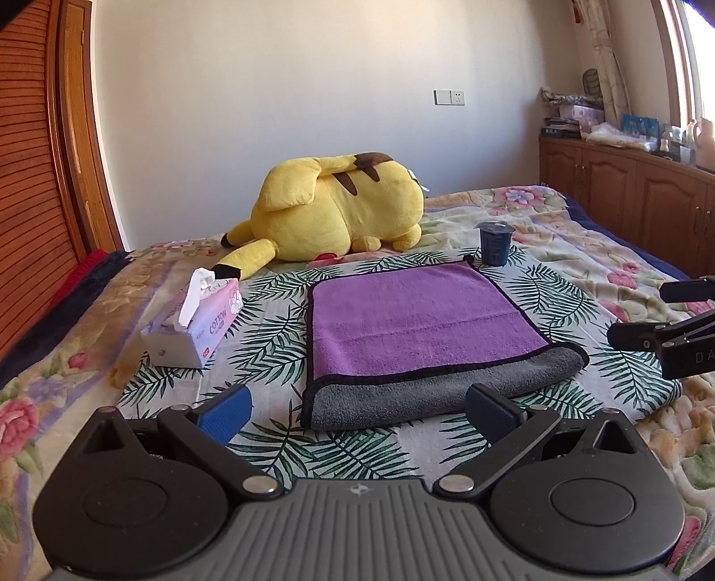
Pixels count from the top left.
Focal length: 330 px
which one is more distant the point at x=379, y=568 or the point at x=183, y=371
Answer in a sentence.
Of the pair the point at x=379, y=568 and the point at x=183, y=371, the one farther out is the point at x=183, y=371.
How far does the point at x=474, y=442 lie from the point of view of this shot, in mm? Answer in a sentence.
The point at x=474, y=442 appears at a camera distance of 255 mm.
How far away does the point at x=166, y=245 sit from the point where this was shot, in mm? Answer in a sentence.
The estimated depth of the point at x=166, y=245 from the camera is 877 mm.
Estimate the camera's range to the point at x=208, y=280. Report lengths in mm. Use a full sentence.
The distance from the camera to the point at x=208, y=280 comes out to 448 mm.
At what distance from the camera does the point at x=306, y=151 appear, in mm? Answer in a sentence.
From the viewpoint of this photo, the point at x=306, y=151 is 1543 mm away.
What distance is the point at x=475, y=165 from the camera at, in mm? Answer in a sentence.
From the viewpoint of this photo, the point at x=475, y=165 is 1668 mm away.
